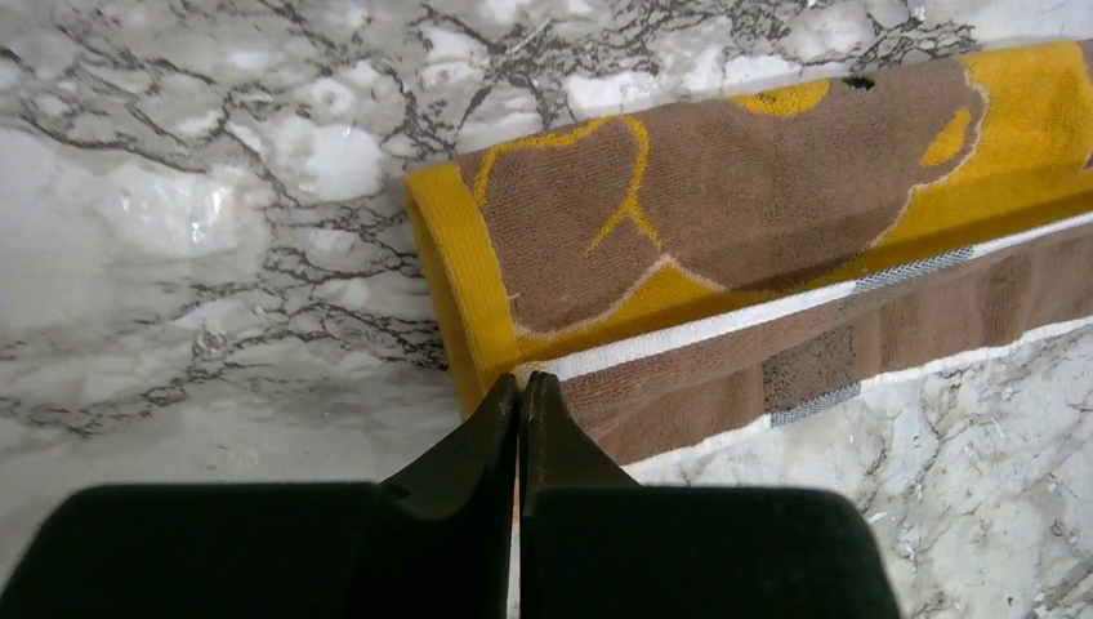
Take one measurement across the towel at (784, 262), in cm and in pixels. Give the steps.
Actual size ≈ 13.0 cm
Opposite edges: (742, 95), (822, 408)
Size in pixels = √((822 - 742)² + (408 - 95)²) = 323 px
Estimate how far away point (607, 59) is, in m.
0.179
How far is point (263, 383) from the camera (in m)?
0.161
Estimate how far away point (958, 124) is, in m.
0.223
